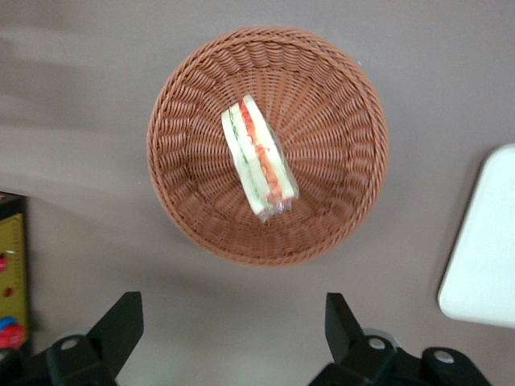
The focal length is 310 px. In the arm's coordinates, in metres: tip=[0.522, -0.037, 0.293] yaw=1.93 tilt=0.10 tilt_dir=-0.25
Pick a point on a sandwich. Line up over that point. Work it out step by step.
Sandwich: pixel (258, 157)
Spot straight below the gripper: (255, 210)
Error right in the picture ≈ 0.002 m
Error up in the picture ≈ 0.050 m
Picture right, in the arm's axes = (cos(yaw), sin(yaw)) = (cos(1.93), sin(1.93)) = (-0.352, 0.936)
Picture up, in the arm's axes = (-sin(yaw), cos(yaw)) = (-0.936, -0.352)
Move = error right × picture right + error up × picture up = 0.002 × (-0.352, 0.936) + 0.050 × (-0.936, -0.352) = (-0.048, -0.016) m
Target = tip + move = (0.522, -0.037) + (-0.048, -0.016) = (0.474, -0.053) m
Length of the move = √((-0.048)² + (-0.016)²) = 0.051 m
Lined up to begin with (within 0.02 m)? 0.051 ≥ 0.02, so no
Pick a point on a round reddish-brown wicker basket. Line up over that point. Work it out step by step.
Round reddish-brown wicker basket: pixel (339, 128)
Spot straight below the gripper: (255, 210)
Error right in the picture ≈ 0.102 m
Error up in the picture ≈ 0.076 m
Picture right, in the arm's axes = (cos(yaw), sin(yaw)) = (cos(1.93), sin(1.93)) = (-0.352, 0.936)
Picture up, in the arm's axes = (-sin(yaw), cos(yaw)) = (-0.936, -0.352)
Move = error right × picture right + error up × picture up = 0.102 × (-0.352, 0.936) + 0.076 × (-0.936, -0.352) = (-0.107, 0.069) m
Target = tip + move = (0.522, -0.037) + (-0.107, 0.069) = (0.415, 0.032) m
Length of the move = √((-0.107)² + 0.069²) = 0.127 m
Lined up to begin with (within 0.02 m)? 0.127 ≥ 0.02, so no
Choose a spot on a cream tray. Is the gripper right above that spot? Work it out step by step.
Cream tray: pixel (487, 241)
Spot straight below the gripper: (255, 210)
Error right in the picture ≈ 0.328 m
Error up in the picture ≈ -0.089 m
Picture right, in the arm's axes = (cos(yaw), sin(yaw)) = (cos(1.93), sin(1.93)) = (-0.352, 0.936)
Picture up, in the arm's axes = (-sin(yaw), cos(yaw)) = (-0.936, -0.352)
Move = error right × picture right + error up × picture up = 0.328 × (-0.352, 0.936) + (-0.089) × (-0.936, -0.352) = (-0.032, 0.338) m
Target = tip + move = (0.522, -0.037) + (-0.032, 0.338) = (0.490, 0.301) m
Length of the move = √((-0.032)² + 0.338²) = 0.340 m
Lined up (within 0.02 m)? 0.340 ≥ 0.02, so no
